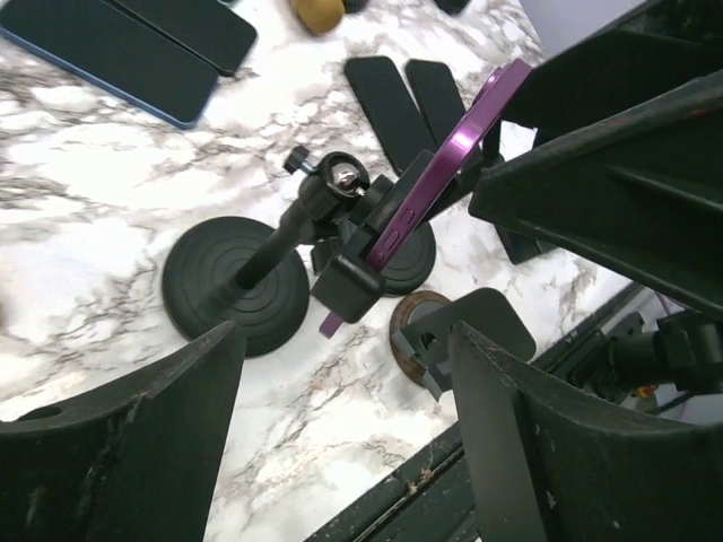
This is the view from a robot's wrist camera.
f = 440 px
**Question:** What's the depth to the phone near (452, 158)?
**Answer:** 13.1 centimetres.

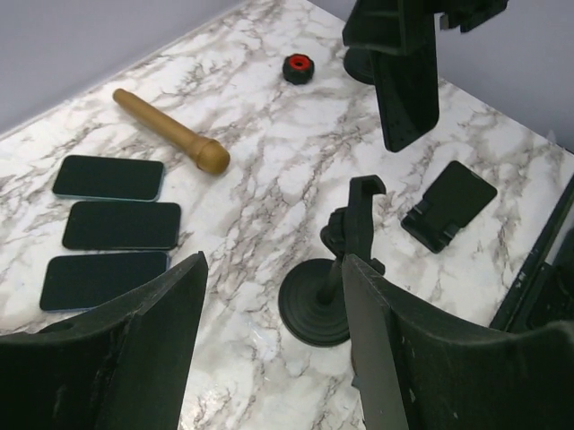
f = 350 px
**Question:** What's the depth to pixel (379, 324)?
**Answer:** 8.9 centimetres.

